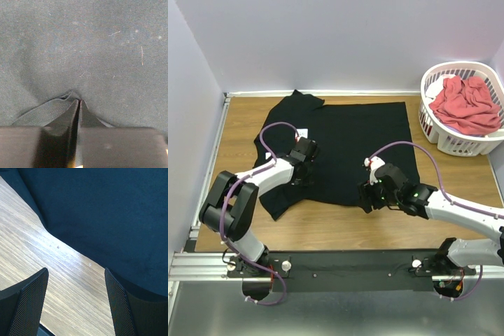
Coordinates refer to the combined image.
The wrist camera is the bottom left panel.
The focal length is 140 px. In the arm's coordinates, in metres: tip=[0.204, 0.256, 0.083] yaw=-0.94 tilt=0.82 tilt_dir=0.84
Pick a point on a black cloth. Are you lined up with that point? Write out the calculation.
Black cloth: pixel (125, 213)
Spot straight below the gripper: (86, 261)
Gap right in the picture ≈ 0.059 m
Gap up in the picture ≈ 0.072 m
Picture right, in the arm's axes = (cos(yaw), sin(yaw)) = (cos(-0.94), sin(-0.94)) = (0.590, -0.808)
Picture up, in the arm's axes = (-sin(yaw), cos(yaw)) = (0.808, 0.590)
Move = gap right × picture right + gap up × picture up = 0.059 × (0.590, -0.808) + 0.072 × (0.808, 0.590) = (0.093, -0.005) m
New position = tip + move = (0.204, 0.256) + (0.093, -0.005) = (0.297, 0.251) m
Distance to move = √(0.093² + (-0.005)²) = 0.093 m
Lined up (within 0.02 m)? 0.093 ≥ 0.02, so no
